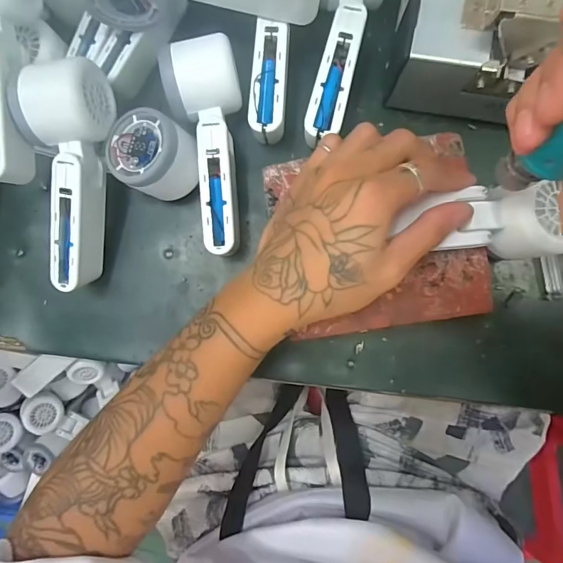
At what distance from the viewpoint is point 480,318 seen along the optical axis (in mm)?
337

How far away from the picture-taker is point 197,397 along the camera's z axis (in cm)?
26.3

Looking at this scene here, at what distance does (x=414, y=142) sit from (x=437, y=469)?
362 mm

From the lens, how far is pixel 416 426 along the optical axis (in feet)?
1.609

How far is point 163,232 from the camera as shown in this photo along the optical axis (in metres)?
0.350

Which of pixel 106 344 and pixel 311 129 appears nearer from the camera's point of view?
pixel 311 129

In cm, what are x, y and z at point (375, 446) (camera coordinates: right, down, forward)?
(10.5, 18.4, 49.2)

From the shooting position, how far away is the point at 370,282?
0.248 metres

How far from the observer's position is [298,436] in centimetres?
50.0

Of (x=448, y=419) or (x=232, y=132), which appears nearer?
(x=232, y=132)

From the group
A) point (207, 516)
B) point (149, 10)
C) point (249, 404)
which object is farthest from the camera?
point (249, 404)

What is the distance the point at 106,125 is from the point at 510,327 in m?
0.342

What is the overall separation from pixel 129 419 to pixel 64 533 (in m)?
0.077

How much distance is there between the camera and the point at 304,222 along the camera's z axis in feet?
0.815

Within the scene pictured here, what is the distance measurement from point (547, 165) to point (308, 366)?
21.8cm

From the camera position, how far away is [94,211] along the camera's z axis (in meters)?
0.315

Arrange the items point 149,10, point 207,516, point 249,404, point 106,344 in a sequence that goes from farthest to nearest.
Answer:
1. point 249,404
2. point 207,516
3. point 106,344
4. point 149,10

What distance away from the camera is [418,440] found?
0.485 meters

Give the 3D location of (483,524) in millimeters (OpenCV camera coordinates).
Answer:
(189, 229, 424)

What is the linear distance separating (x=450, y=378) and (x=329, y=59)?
260 millimetres

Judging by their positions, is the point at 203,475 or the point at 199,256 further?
the point at 203,475

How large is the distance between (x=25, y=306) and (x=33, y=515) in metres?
0.160

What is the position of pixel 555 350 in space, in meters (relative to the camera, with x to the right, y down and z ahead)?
(0.205, 0.051, 0.333)
